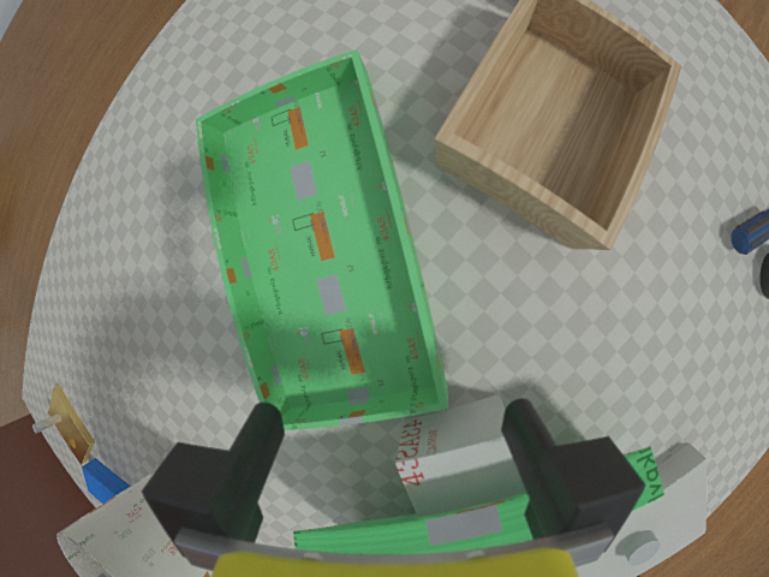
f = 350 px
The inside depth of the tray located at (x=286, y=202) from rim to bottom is 22 millimeters.
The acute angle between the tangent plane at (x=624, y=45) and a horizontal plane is 90 deg.
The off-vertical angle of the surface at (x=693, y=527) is 90 deg.
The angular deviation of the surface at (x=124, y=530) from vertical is 3 deg.
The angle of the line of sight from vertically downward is 11 deg.
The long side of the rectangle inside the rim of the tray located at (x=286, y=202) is 159 millimeters.
